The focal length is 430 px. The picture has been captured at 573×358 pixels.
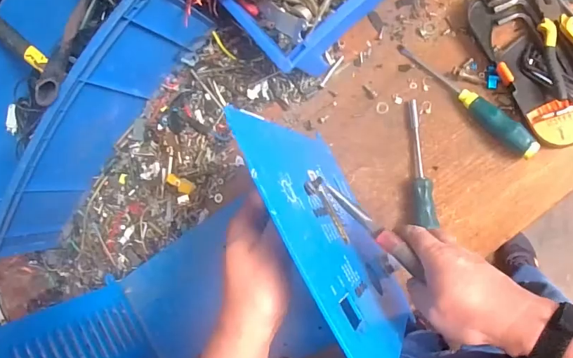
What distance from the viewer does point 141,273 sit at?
60.8 centimetres

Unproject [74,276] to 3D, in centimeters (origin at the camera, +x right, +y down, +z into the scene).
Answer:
(-38.2, 14.1, 67.8)

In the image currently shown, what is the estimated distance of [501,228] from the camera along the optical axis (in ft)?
1.475

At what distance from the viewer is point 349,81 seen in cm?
52.7

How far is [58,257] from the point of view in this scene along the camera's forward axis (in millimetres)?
692

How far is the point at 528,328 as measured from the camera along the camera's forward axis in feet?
0.803

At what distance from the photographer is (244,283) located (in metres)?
0.303

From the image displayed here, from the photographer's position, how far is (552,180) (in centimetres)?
43.0

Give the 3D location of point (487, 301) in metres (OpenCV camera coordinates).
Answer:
(0.139, 0.085, 0.269)

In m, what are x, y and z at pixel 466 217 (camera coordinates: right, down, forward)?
(0.207, 0.042, 0.465)

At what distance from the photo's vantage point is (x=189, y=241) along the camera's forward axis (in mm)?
586

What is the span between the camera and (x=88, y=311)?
53.3 cm
